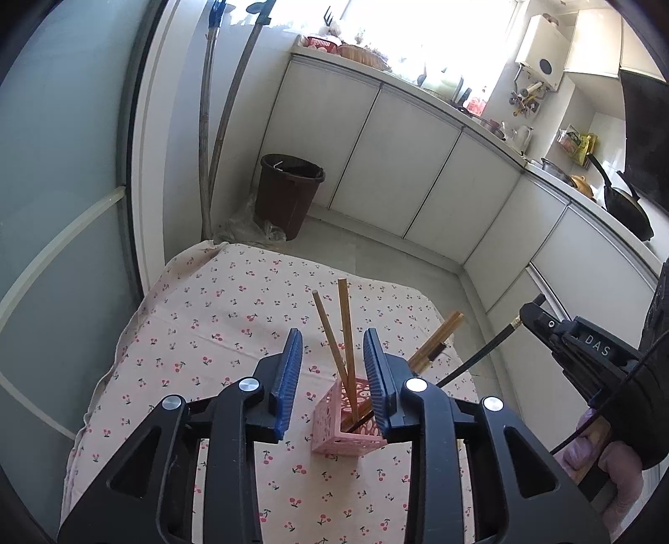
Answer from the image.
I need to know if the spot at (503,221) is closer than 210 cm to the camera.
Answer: yes
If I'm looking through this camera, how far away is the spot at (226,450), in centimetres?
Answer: 5.0 cm, roughly.
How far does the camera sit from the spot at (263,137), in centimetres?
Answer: Depth: 101.5 cm.
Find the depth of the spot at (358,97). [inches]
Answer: 35.2 in or so.
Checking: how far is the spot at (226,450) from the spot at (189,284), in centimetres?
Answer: Somewhere around 41.4 cm.
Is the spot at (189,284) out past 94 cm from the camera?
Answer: no
